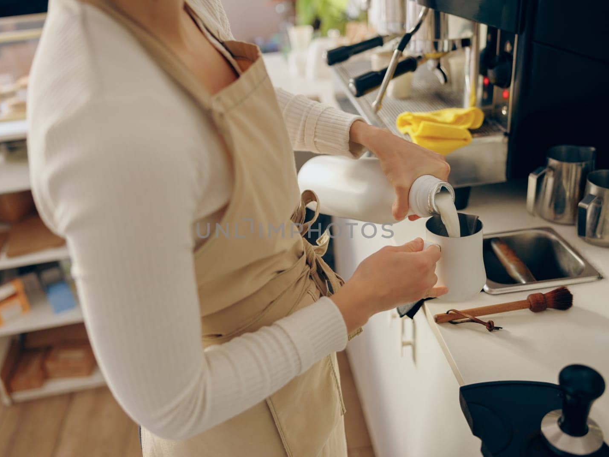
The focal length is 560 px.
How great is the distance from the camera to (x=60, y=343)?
2150 millimetres

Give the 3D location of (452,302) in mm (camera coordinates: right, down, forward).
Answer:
(238, 119, 912)

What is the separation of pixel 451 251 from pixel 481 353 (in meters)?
0.15

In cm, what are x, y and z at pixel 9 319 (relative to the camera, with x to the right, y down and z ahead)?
(-103, 32, 195)

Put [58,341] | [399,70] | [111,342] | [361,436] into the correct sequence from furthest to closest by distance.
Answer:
[58,341], [361,436], [399,70], [111,342]

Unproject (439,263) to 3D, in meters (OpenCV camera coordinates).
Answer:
(0.20, 0.05, 0.83)

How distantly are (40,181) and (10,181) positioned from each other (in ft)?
4.94

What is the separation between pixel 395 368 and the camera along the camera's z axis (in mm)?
1266

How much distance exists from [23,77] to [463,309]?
1614mm

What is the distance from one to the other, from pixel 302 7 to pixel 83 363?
1756mm

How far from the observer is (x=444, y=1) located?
114 cm

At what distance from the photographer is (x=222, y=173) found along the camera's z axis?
0.54 m

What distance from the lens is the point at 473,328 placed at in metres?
0.86

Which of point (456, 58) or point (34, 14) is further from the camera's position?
point (34, 14)

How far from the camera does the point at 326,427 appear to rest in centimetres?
82

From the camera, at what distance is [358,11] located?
2405mm

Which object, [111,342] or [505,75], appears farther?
[505,75]

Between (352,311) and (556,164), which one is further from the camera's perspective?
(556,164)

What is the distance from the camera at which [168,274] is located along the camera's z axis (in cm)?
46

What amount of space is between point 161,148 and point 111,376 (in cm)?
20

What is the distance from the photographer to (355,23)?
2258mm

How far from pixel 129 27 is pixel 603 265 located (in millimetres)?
872

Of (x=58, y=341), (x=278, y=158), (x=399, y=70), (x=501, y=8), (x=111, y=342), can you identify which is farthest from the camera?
(x=58, y=341)
